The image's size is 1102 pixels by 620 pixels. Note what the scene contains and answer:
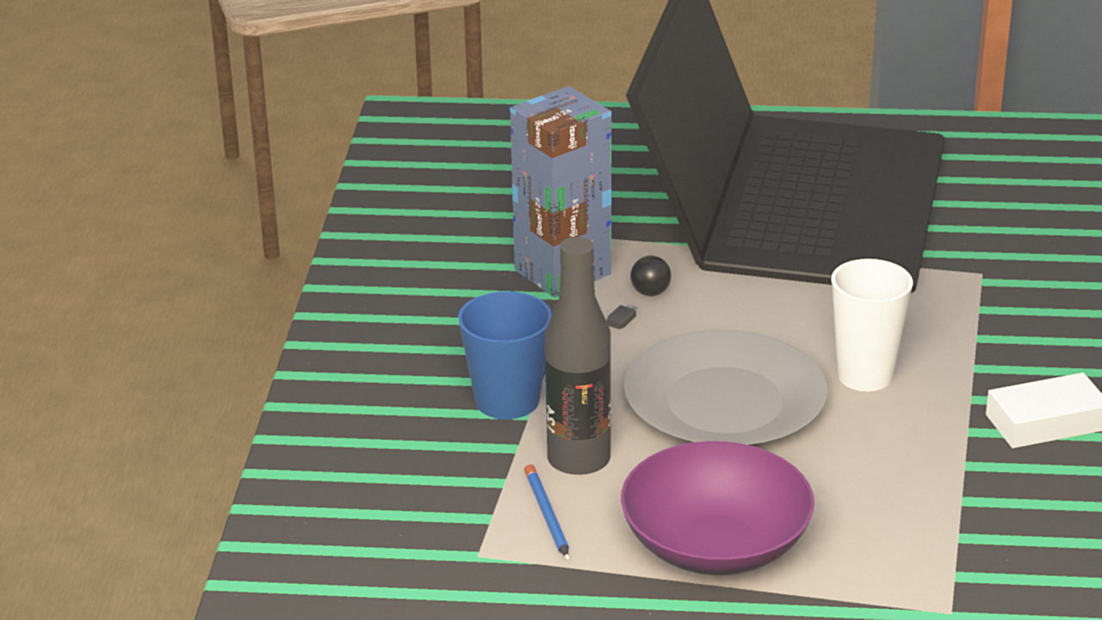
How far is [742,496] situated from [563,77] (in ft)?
8.433

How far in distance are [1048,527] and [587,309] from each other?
457 mm

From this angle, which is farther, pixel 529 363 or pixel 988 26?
pixel 988 26

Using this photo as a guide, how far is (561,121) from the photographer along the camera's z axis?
2272mm

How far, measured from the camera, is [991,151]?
2.610m

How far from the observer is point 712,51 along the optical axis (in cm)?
257.4

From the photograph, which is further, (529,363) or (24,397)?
(24,397)

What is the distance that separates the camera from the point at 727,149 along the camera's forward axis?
255.1 centimetres

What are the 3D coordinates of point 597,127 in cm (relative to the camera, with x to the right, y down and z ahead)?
(4.7, -18.4, 228.9)

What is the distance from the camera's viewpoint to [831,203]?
2.490 metres

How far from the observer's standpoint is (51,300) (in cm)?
386.5

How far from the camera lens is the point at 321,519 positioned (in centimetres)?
205.3

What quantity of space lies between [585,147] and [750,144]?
37.5 cm

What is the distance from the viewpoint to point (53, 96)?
4501mm

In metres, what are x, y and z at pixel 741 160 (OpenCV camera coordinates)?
(0.217, -0.170, 2.577)

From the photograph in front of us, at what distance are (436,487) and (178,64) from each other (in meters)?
2.692

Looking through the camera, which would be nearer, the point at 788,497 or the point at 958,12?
the point at 788,497
